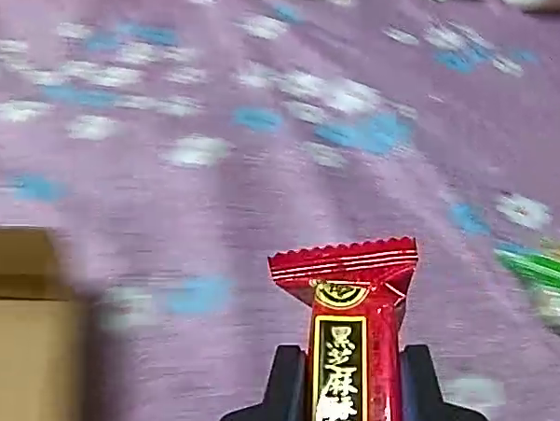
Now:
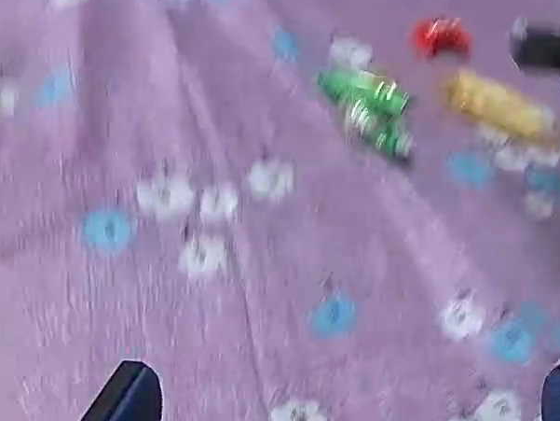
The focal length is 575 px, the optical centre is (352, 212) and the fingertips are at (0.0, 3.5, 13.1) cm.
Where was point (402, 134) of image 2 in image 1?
out of view
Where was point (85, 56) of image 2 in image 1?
[228, 239]
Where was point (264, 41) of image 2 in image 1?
[437, 211]
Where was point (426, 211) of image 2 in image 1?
out of view
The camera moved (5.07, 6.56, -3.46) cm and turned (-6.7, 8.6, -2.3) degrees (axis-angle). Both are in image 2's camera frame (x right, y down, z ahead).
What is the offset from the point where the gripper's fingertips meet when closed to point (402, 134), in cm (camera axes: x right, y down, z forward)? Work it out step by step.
In image 1: out of view, so can't triangulate
Depth: about 29.8 cm
Right of the camera = (x - centre x) * depth / focal length = (402 - 352) * 29.8 / 575 = 2.6 cm
Down from the camera = (y - centre y) * depth / focal length = (134 - 212) * 29.8 / 575 = -4.0 cm
From the fingertips = (right, down, depth) - fingertips = (2.6, -4.0, 29.8) - (0.0, 3.5, 13.1) = (2.6, -7.5, 16.7) cm
Between the fingers? no
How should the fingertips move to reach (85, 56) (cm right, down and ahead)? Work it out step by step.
In image 1: (228, 239)
Lens distortion: too large to triangulate
Depth: about 27.6 cm
Right of the camera: about -14.3 cm
Down from the camera: about -8.4 cm
From the fingertips = (right, down, depth) - fingertips = (-14.3, -8.4, 27.6) - (0.0, 3.5, 13.1) = (-14.3, -11.9, 14.5) cm
Between the fingers? no
